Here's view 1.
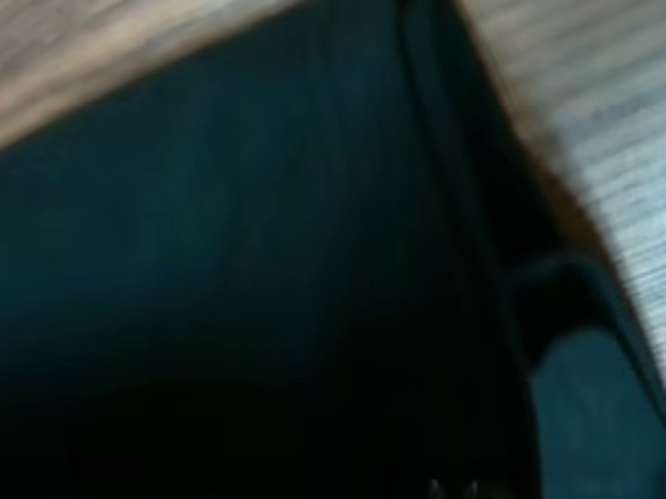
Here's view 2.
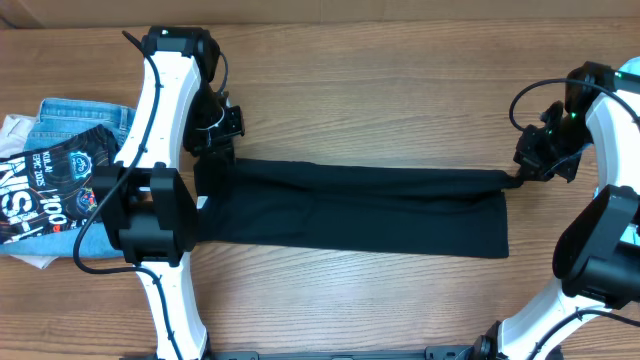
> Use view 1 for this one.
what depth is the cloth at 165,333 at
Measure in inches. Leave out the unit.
8.9
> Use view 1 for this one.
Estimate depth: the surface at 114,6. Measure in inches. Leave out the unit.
7.0
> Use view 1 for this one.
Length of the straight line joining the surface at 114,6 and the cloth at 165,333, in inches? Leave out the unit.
3.5
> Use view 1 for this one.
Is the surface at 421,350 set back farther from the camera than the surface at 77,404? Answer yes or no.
no
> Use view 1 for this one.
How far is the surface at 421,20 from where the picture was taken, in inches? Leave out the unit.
6.2
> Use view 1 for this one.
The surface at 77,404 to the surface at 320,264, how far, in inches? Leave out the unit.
3.7
